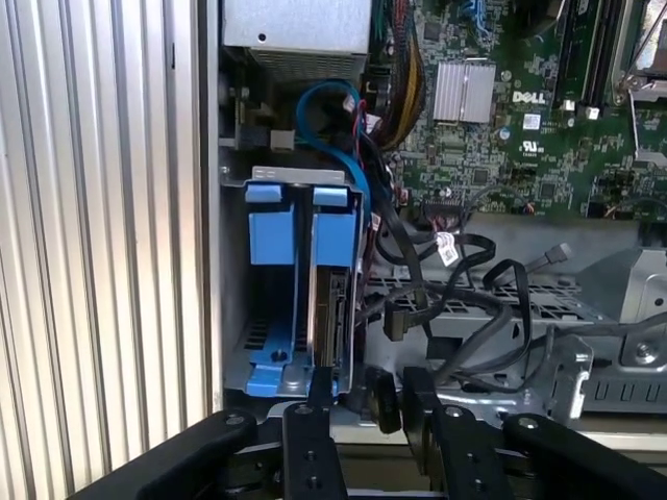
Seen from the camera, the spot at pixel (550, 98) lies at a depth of 13 inches.
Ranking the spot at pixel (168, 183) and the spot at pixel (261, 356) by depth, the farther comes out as the spot at pixel (168, 183).
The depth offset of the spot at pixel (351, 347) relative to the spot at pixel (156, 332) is -6 inches.
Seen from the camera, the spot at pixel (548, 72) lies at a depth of 12 inches.
